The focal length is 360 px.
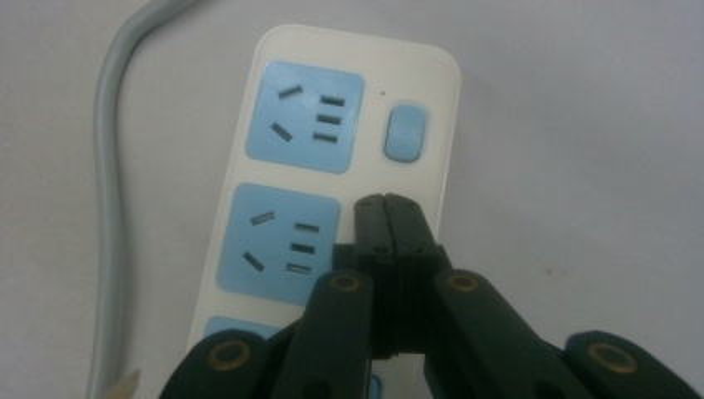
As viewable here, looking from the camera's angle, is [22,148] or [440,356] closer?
[440,356]

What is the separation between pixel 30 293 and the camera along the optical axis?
141 mm

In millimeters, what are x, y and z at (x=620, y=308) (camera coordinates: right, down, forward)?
(102, 41, 136)

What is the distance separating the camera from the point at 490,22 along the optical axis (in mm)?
150

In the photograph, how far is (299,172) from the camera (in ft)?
0.376

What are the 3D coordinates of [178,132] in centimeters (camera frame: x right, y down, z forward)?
(-7.1, -2.8, 14.8)

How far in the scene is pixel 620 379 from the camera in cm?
5.0

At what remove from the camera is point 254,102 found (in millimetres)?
118

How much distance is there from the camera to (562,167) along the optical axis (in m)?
0.143

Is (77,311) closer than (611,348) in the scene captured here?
No

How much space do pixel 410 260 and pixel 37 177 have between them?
0.523ft

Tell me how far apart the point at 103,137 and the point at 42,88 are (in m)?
0.037

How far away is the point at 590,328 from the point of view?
13.5 centimetres

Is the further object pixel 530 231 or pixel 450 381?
pixel 530 231

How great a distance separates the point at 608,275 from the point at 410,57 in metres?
0.111

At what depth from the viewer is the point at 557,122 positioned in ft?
0.475

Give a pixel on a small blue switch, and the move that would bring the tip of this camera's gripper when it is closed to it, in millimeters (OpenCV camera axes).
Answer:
(405, 132), offset (8, -28, 2)

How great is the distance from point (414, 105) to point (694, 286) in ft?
0.421
